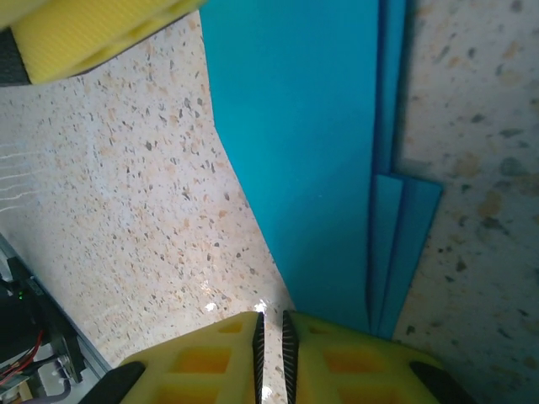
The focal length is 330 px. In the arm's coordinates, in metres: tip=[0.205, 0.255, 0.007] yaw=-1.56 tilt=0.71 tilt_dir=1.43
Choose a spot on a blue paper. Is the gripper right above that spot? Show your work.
Blue paper: at (292, 65)
Going straight down, the gripper lands at: (282, 321)
Offset right in the image ≈ 0.006 m
Offset up in the image ≈ 0.068 m
Image right, in the arm's axes = (cos(yaw), sin(yaw)) = (cos(-1.56), sin(-1.56)) = (0.011, -1.000)
Image up, in the arm's axes = (-sin(yaw), cos(yaw)) = (1.000, 0.011)
Move = offset right · image right + offset up · image up = 0.006 · (0.011, -1.000) + 0.068 · (1.000, 0.011) = (0.068, -0.005) m
Goal = tip + move = (0.205, 0.255) + (0.068, -0.005) = (0.273, 0.250) m
Length of the move = √(0.068² + (-0.005)²) = 0.068 m
Lined up (within 0.02 m)? 0.068 ≥ 0.02, so no
